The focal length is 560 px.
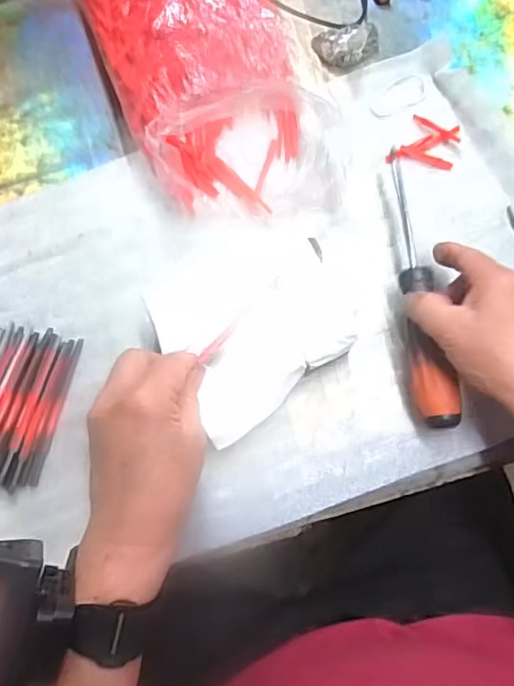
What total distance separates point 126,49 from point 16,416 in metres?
0.30

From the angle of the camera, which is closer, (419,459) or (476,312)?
(476,312)

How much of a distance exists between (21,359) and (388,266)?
27.8 cm

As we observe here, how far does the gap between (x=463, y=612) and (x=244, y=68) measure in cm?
42.6

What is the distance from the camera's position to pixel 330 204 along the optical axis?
440 millimetres

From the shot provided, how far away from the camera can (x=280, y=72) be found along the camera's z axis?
1.372ft

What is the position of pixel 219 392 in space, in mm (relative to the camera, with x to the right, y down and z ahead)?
(-24, 32, 365)

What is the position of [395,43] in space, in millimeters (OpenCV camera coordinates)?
(123, -267, 482)

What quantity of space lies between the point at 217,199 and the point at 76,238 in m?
0.12

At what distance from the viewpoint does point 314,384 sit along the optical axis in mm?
402

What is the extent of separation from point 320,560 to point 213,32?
16.38 inches

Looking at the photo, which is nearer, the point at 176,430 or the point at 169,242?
the point at 176,430

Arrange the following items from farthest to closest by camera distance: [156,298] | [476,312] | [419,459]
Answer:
[156,298] → [419,459] → [476,312]

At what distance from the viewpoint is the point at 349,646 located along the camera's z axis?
1.140 feet

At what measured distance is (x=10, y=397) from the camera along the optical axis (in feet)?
1.28

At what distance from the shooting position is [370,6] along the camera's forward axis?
1.634 ft

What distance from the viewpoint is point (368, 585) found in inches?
17.10

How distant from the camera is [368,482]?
369mm

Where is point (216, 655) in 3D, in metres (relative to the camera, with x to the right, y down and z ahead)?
(-0.029, 0.226, 0.425)

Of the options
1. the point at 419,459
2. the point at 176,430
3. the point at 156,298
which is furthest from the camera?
the point at 156,298

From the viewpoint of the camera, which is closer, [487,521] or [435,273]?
[435,273]

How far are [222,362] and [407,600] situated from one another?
22.4 cm

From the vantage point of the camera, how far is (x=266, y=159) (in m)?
0.45
